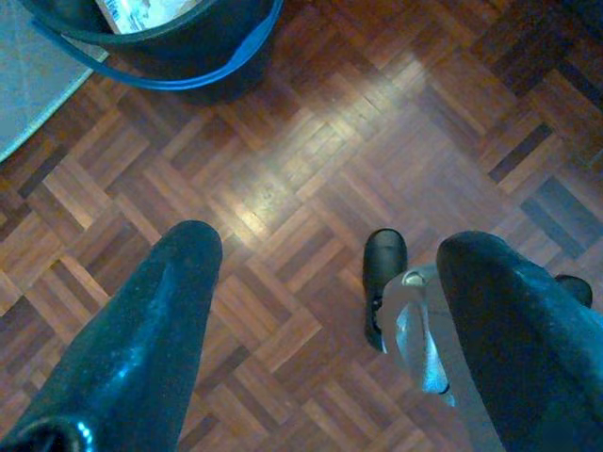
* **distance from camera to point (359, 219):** 64.3 centimetres
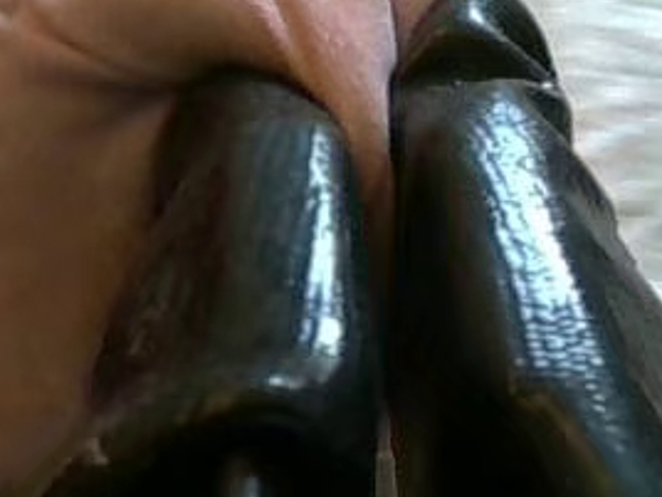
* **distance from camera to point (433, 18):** 7.9 centimetres
